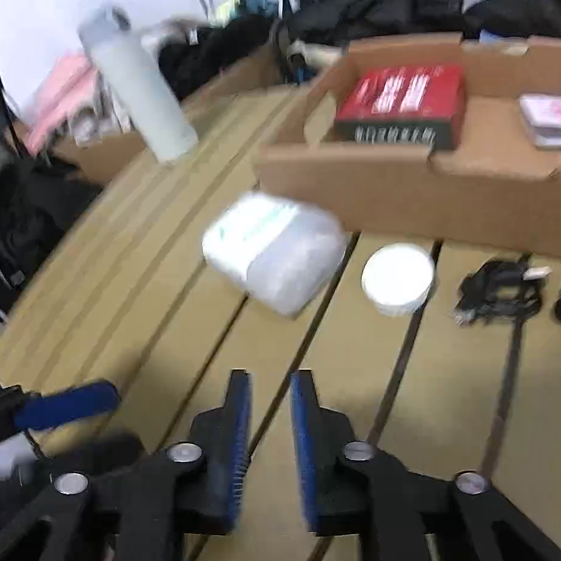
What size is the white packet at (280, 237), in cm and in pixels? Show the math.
Physical span ≈ 6.6 cm
Edges: (241, 289), (306, 203)
Span in the image = √((306 - 241)² + (289 - 203)²) = 108 px
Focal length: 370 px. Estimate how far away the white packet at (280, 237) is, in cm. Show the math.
Distance = focal length × physical span / span in the image = 370 × 6.6 / 108 = 22.6 cm
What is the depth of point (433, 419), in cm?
16.0
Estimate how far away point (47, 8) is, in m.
1.085
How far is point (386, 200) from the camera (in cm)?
21.9
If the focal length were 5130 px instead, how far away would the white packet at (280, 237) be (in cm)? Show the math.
Distance = focal length × physical span / span in the image = 5130 × 6.6 / 108 = 313.5 cm
